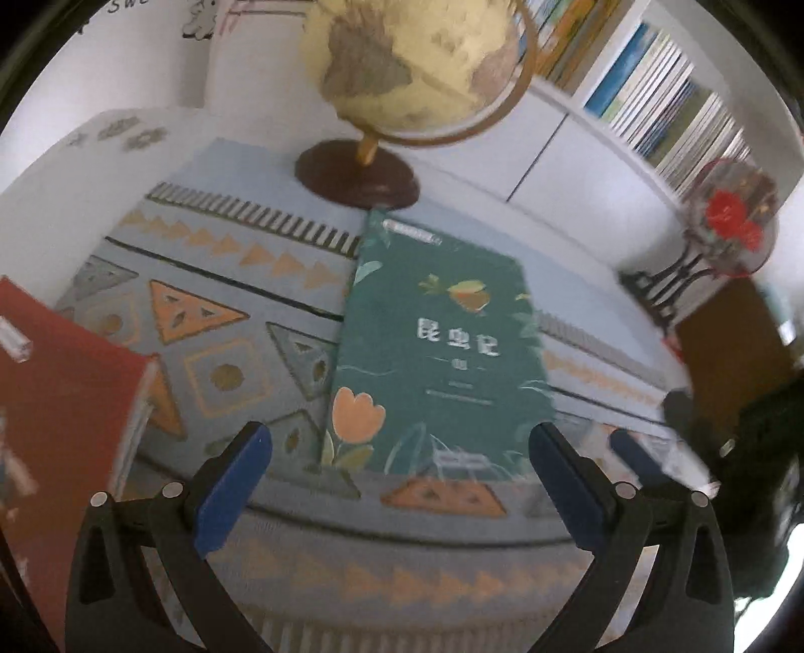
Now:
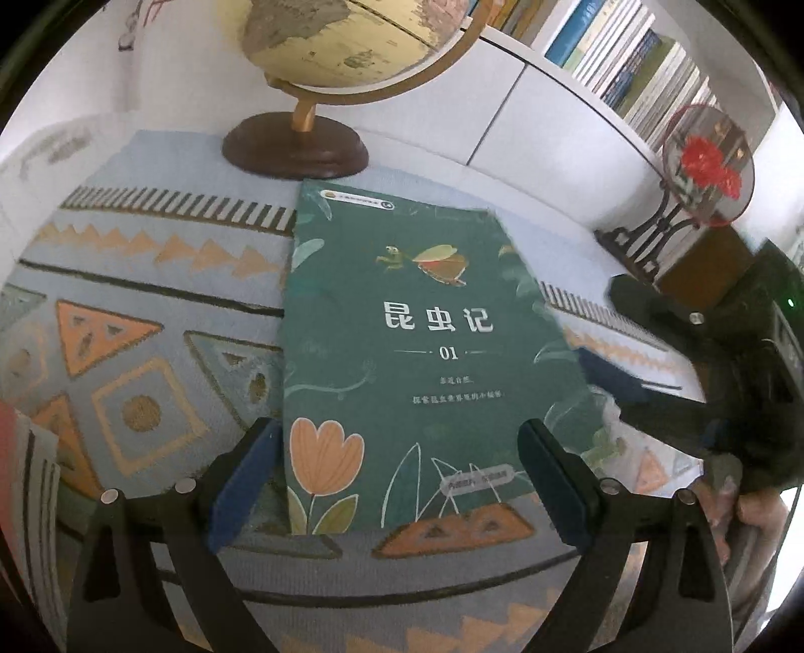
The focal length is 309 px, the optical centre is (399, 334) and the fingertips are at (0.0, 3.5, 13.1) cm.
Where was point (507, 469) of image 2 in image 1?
[483, 458]
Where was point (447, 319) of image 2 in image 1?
[465, 339]
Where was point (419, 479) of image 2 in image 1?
[419, 448]
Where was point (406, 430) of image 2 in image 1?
[417, 411]
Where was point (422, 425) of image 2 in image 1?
[429, 410]
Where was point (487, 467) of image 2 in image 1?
[469, 453]
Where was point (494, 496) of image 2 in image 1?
[471, 475]
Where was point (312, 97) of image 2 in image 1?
[376, 135]
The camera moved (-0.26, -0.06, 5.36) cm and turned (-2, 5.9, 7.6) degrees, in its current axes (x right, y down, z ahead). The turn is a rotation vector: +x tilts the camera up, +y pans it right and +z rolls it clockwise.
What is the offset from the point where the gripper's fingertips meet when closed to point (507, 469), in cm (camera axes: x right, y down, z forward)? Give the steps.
Match in image 1: (483, 458)
Lens distortion: too large to triangulate
Depth ≈ 13.0 cm
Right of the camera ≈ 5.1 cm
Down from the camera ≈ 6.4 cm
Offset = (right, down, depth) - fingertips = (5.1, 6.4, 13.0) - (0.0, 3.5, 13.1) = (5.1, 2.9, -0.1) cm
Between the fingers? no
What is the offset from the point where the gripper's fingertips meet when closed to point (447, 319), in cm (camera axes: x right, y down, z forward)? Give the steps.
Match in image 1: (465, 339)
Lens distortion: small
With the camera's turn undone = (465, 339) rotated by (2, -5.9, -7.6) degrees = (432, 322)
Shift in x = 432 - 447 = -15 px
Pixels from centre = 432 - 399 = 33 px
Depth = (focal length · move right - pixels from centre · move ahead) / shift = (309 · (-0.26) - 33 · 5.36) / (-15) = (-80.34 - 176.88) / (-15) = -257.22 / (-15) = 17.1 cm
Right of the camera = (x - centre x) · depth / focal length = (447 - 399) · 17.1 / 309 = 2.7 cm
Down from the camera = (y - centre y) · depth / focal length = (319 - 334) · 17.1 / 309 = -0.8 cm
Offset = (right, down, depth) - fingertips = (2.7, -0.8, 17.1) - (0.0, 3.5, 13.1) = (2.7, -4.3, 4.0) cm
Between the fingers? no
